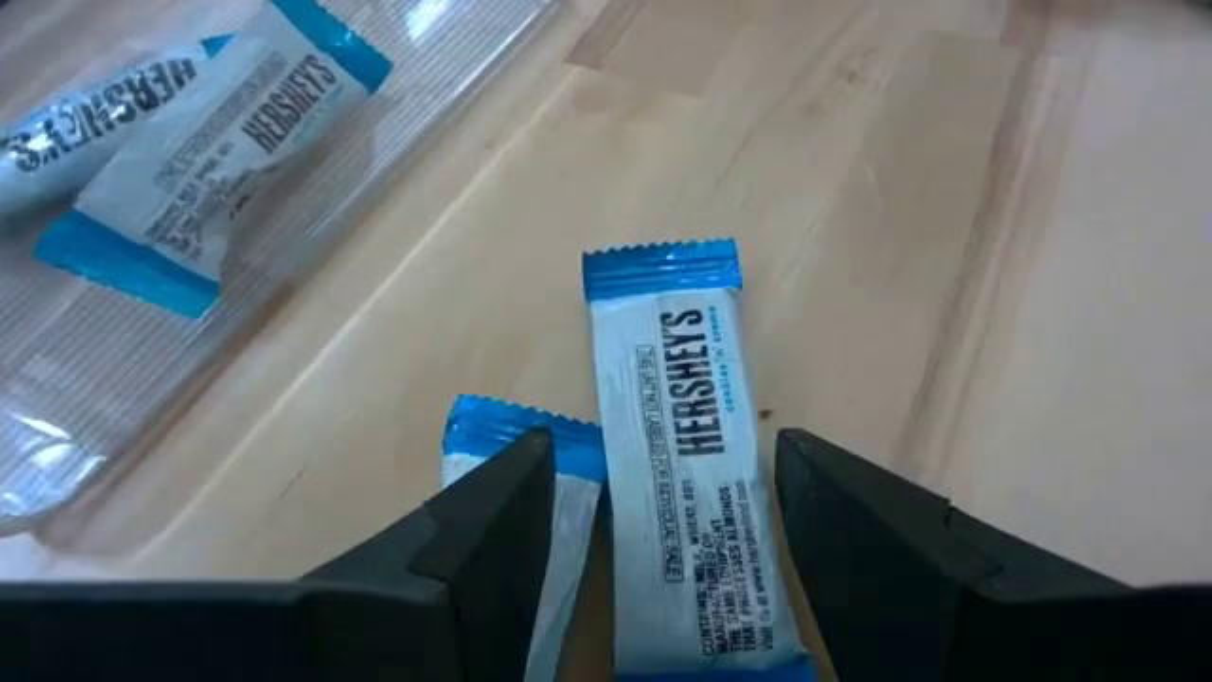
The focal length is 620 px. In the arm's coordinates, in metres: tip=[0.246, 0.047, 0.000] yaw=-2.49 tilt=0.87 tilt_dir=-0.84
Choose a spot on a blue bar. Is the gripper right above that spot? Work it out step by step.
Blue bar: at (680, 455)
Where the gripper would land: (668, 454)
Gap right in the picture ≈ 0.003 m
Gap up in the picture ≈ 0.000 m
Picture right, in the arm's axes = (cos(yaw), sin(yaw)) = (cos(-2.49), sin(-2.49)) = (-0.795, -0.606)
Picture up, in the arm's axes = (-sin(yaw), cos(yaw)) = (0.606, -0.795)
Move = gap right * picture right + gap up * picture up = 0.003 * (-0.795, -0.606) + 0.000 * (0.606, -0.795) = (-0.002, -0.002) m
New position = tip + move = (0.246, 0.047) + (-0.002, -0.002) = (0.244, 0.045) m
Length of the move = sqrt((-0.002)^2 + (-0.002)^2) = 0.003 m
Lined up (within 0.02 m)? 0.003 < 0.02, so yes
